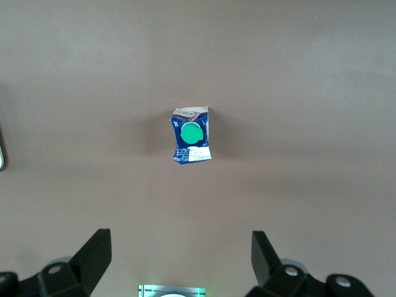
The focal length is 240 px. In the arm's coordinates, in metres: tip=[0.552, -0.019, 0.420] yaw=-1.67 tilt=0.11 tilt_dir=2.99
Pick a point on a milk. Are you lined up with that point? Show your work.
Milk: pixel (190, 136)
Where the gripper would land: (191, 154)
Gap right in the image ≈ -0.001 m
Gap up in the image ≈ 0.030 m
Image right, in the arm's axes = (cos(yaw), sin(yaw)) = (cos(-1.67), sin(-1.67)) = (-0.099, -0.995)
Image up, in the arm's axes = (-sin(yaw), cos(yaw)) = (0.995, -0.099)
Move = gap right × image right + gap up × image up = -0.001 × (-0.099, -0.995) + 0.030 × (0.995, -0.099) = (0.030, -0.002) m
Target = tip + move = (0.552, -0.019) + (0.030, -0.002) = (0.582, -0.021) m
Length of the move = √(0.030² + (-0.002)²) = 0.030 m
Lined up (within 0.02 m)? 0.030 ≥ 0.02, so no
